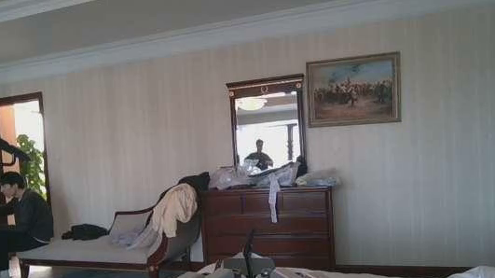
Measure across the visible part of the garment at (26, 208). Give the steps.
Physical span ≈ 42.1 cm
Endpoints: (20, 231), (32, 190)
Apparent span = √((32 - 20)² + (231 - 190)²) = 43 px
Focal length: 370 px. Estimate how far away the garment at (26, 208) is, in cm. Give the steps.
Depth = focal length · physical span / apparent span = 370 · 42.1 / 43 = 362.3 cm
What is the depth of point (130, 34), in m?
3.791
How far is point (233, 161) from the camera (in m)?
3.716
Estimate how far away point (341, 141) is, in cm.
340.5
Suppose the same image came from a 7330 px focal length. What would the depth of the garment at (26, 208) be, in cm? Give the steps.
Depth = focal length · physical span / apparent span = 7330 · 42.1 / 43 = 7176.6 cm
